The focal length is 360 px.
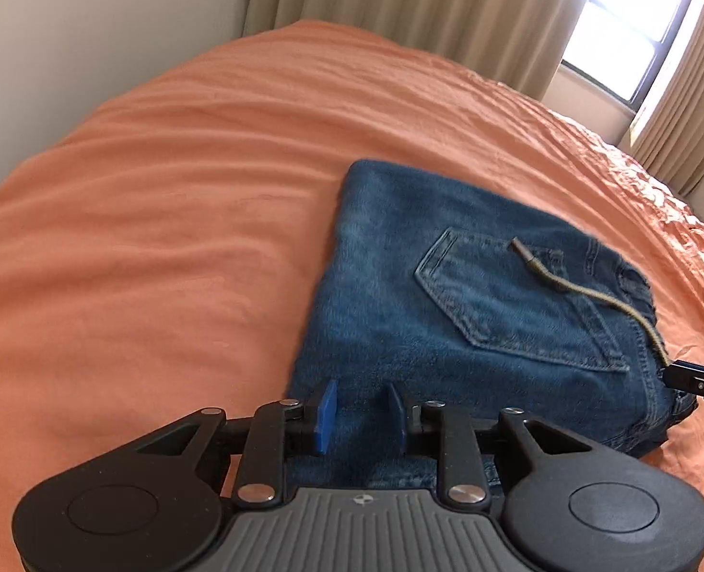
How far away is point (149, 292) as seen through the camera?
0.20m

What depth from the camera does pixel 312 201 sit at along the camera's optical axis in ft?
0.95

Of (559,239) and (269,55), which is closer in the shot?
(559,239)

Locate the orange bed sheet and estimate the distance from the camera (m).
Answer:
[169,199], 0.253 m

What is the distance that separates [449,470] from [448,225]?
224 mm

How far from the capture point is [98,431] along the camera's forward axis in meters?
0.14

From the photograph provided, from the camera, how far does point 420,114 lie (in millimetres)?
479

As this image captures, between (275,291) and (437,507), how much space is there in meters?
0.19

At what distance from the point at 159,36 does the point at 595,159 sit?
1.31 metres

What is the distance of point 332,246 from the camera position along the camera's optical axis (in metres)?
0.26

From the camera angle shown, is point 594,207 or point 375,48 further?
point 375,48

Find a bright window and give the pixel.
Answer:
(620, 36)

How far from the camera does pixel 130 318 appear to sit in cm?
18.6

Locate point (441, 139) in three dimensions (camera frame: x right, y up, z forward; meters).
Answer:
(0.119, 0.199, 0.444)

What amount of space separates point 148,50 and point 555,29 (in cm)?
158.9

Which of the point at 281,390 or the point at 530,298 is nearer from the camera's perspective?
the point at 281,390

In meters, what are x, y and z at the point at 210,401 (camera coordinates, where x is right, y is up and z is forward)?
(-0.076, -0.061, 0.173)

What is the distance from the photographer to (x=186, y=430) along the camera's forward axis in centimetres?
8.4

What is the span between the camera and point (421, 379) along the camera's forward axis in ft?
0.55
